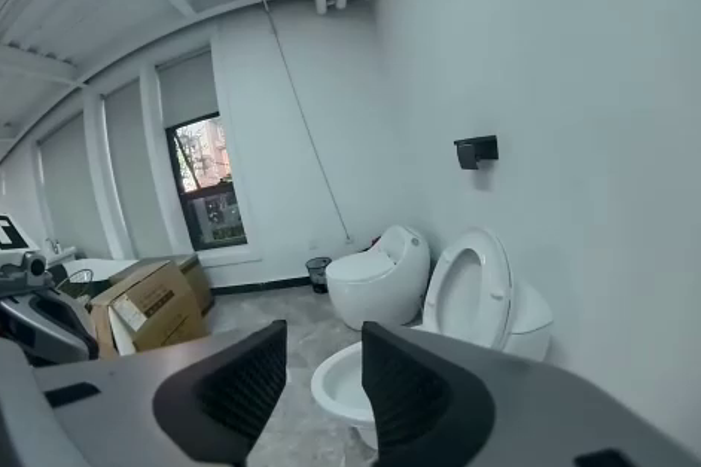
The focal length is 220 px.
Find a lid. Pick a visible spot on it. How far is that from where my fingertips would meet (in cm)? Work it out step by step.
Where the fingertips would meet: at (309, 321), depth ≈ 10.7 cm
Lid: at (366, 265), depth ≈ 139.9 cm
Ahead = object depth − fingertip depth = 139.9 − 10.7 = 129.2 cm
Right of the fingertips ≈ 28.0 cm
Down from the fingertips ≈ 26.7 cm
Straight-line distance = √(ahead² + right² + down²) = √(129.2² + 28.0² + 26.7²) = 134.9 cm
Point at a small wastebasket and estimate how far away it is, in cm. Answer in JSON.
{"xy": [316, 265], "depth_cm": 202.1}
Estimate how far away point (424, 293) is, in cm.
133.9
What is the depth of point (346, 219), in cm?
208.1
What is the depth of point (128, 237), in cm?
232.1
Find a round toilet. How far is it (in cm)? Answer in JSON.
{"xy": [475, 302], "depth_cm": 56.8}
